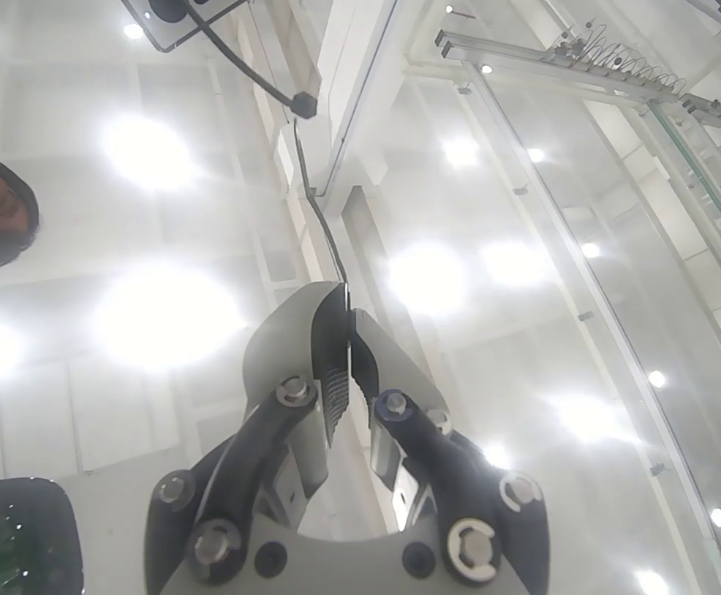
Query: Estimate the camera's range to the spot at (619,535).
Result: Approx. 3.44m
Query: How far is the spot at (277,217) from where the picture was taken?
Result: Approx. 5.97m
Query: Determine the distance from the spot at (98,262) to the spot at (295,377).
Result: Approx. 5.23m
